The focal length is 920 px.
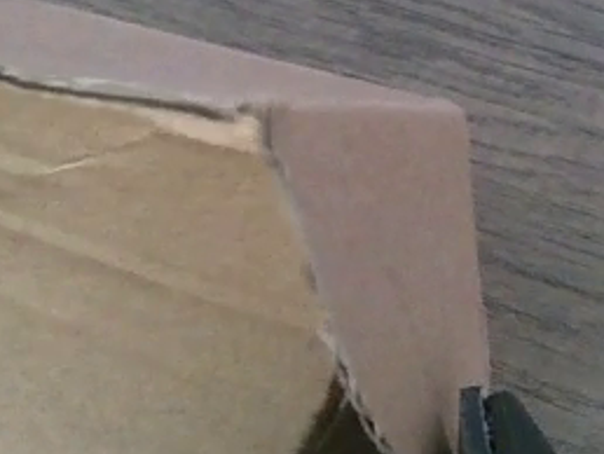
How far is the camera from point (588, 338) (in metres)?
0.204

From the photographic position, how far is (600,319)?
0.204 metres

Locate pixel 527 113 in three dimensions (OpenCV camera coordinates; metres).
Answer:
(0.055, -0.028, 0.218)

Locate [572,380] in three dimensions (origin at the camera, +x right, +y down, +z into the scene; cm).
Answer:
(6.0, 3.4, 20.2)

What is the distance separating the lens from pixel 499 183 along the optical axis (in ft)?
0.708

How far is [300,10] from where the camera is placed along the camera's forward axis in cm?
23.8

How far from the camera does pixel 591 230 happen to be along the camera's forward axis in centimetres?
20.8

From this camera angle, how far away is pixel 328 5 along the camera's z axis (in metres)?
0.236

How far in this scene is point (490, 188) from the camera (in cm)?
21.6

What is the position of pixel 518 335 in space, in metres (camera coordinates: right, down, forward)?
(0.049, 0.025, 0.207)

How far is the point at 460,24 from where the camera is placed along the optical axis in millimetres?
227

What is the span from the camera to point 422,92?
0.735 feet
